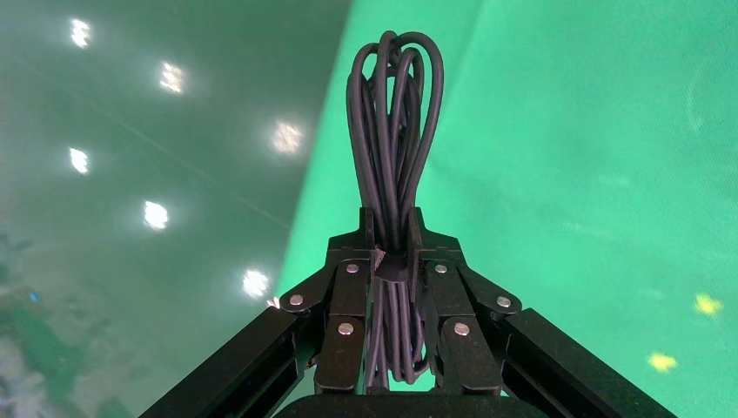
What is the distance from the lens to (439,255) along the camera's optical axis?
128mm

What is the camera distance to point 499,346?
10.3 cm

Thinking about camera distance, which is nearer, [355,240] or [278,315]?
[278,315]

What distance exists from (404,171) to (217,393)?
0.351ft

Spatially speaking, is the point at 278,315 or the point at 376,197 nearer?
the point at 278,315

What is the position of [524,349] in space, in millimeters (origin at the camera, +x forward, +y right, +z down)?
(94, 40, 35)

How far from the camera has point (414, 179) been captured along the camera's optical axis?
0.156 metres

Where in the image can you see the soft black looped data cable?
(392,131)

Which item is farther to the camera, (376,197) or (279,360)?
(376,197)

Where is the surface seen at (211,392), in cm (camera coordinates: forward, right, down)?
(7.7, -3.1, 3.7)

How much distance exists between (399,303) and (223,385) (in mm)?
88

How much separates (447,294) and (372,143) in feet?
0.234

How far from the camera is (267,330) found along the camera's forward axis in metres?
0.093

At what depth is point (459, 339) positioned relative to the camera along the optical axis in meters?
0.089

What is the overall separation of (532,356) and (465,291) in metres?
0.023

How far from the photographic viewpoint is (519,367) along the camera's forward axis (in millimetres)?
97

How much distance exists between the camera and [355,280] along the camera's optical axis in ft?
0.370

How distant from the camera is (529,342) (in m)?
0.092
